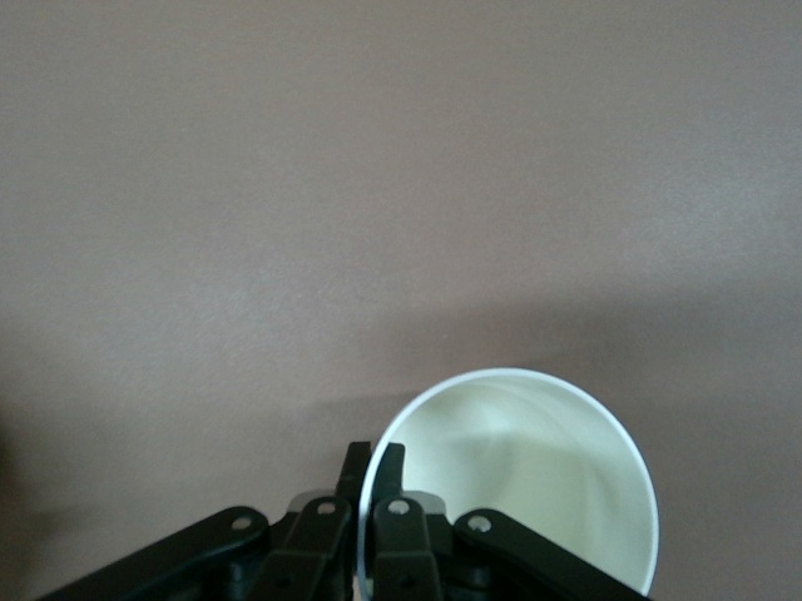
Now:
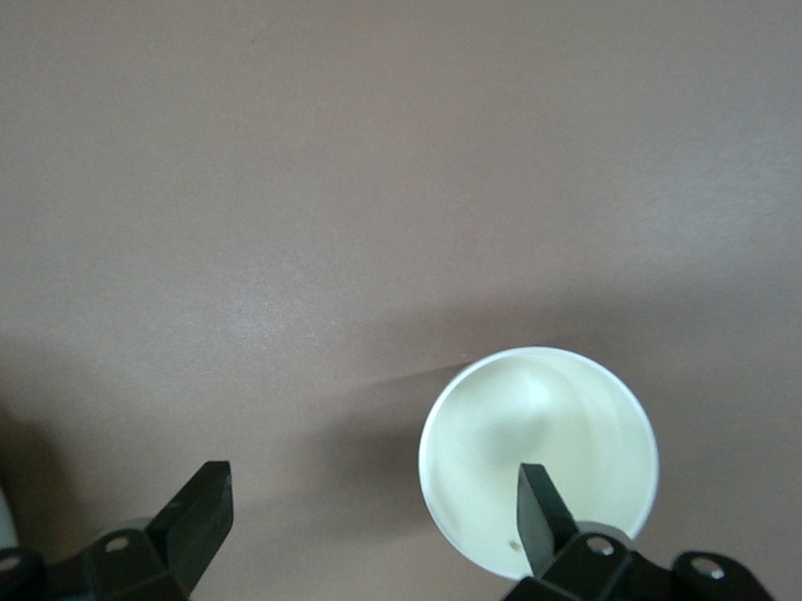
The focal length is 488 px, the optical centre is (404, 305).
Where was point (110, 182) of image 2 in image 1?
[63, 136]
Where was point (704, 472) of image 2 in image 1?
[715, 480]
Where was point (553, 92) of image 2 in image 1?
[554, 44]
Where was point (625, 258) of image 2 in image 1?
[631, 234]
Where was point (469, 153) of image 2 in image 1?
[457, 111]
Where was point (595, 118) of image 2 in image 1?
[602, 75]
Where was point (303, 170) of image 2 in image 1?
[273, 128]
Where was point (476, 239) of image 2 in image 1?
[462, 208]
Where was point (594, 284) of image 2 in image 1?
[594, 263]
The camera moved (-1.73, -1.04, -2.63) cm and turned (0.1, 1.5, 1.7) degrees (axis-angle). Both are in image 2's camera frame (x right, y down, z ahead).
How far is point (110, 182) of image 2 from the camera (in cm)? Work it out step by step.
Same point in image 1: (63, 136)
Lens distortion: small
Without the rotation = (63, 136) rotated by (-0.1, -1.5, -1.7) degrees = (39, 144)
Disparity in x = 39 − 110 = -71 px
Pixels from centre = 39 − 404 = -365 px
Depth = (focal length × move right − pixels from centre × move ahead) ÷ disparity = (488 × (-1.73) − (-365) × (-2.63)) ÷ (-71) = (-844.24 − 959.95) ÷ (-71) = -1804.19 ÷ (-71) = 25.4 cm
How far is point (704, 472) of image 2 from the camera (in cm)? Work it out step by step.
Same point in image 1: (715, 480)
Lens distortion: small
Without the rotation = (715, 480) rotated by (-0.1, -1.5, -1.7) degrees = (702, 469)
Disparity in y = 469 − 472 = -3 px, too small to triangulate
Depth ≈ 23.7 cm
